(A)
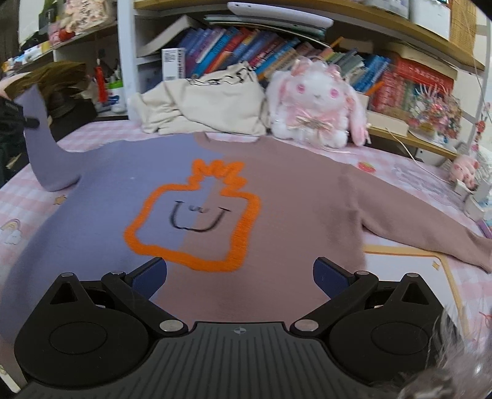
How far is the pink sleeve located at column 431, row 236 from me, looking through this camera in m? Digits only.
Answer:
0.231
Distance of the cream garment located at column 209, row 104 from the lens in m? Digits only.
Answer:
0.473
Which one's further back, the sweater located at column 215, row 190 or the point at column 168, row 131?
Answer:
point at column 168, row 131
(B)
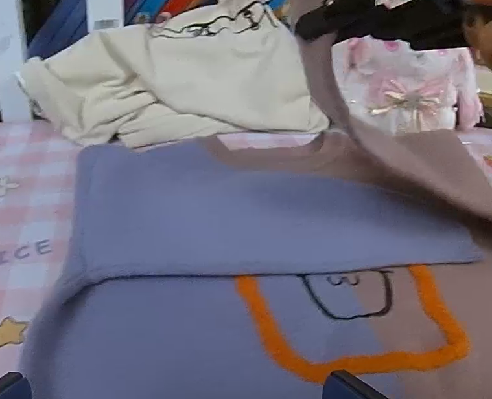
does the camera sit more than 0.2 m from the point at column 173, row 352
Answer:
Yes
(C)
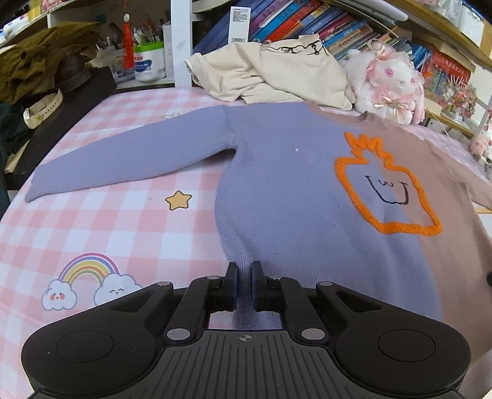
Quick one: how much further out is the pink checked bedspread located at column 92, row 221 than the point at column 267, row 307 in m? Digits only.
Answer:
0.091
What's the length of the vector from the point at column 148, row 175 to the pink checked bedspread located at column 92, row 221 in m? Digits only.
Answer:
0.081
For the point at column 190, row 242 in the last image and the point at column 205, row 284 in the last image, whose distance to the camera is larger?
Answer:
point at column 190, row 242 in the last image
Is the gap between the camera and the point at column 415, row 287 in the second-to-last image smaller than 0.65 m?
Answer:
Yes
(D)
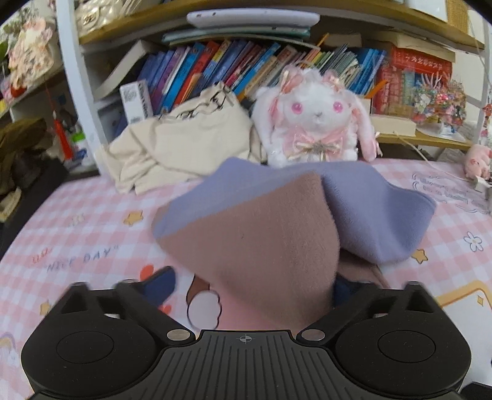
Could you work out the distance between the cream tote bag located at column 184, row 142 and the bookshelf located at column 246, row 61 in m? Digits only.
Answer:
0.206
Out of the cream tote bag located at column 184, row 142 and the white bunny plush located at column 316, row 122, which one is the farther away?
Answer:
cream tote bag
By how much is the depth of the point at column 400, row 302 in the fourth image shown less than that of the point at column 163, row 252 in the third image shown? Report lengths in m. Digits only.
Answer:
0.107
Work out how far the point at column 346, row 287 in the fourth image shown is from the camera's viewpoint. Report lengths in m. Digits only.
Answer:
0.104
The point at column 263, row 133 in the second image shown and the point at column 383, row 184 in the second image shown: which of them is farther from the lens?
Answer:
point at column 263, row 133 in the second image shown
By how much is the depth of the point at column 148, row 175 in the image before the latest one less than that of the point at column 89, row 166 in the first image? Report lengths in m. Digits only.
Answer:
0.096
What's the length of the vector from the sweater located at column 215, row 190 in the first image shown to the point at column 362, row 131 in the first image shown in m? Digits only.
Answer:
0.333
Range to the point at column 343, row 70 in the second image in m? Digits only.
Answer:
0.536
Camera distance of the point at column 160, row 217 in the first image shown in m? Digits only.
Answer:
0.259
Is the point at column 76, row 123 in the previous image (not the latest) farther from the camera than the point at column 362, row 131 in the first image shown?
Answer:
No
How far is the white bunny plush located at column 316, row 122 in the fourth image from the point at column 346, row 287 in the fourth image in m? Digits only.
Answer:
0.281
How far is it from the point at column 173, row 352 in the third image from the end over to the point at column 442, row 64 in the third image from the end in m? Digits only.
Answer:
0.445
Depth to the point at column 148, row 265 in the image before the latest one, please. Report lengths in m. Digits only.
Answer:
0.170
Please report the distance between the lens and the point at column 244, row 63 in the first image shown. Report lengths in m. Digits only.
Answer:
0.477
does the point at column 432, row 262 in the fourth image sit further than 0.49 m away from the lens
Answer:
No
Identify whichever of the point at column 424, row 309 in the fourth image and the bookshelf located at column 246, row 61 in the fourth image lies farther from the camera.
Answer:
bookshelf located at column 246, row 61 in the fourth image
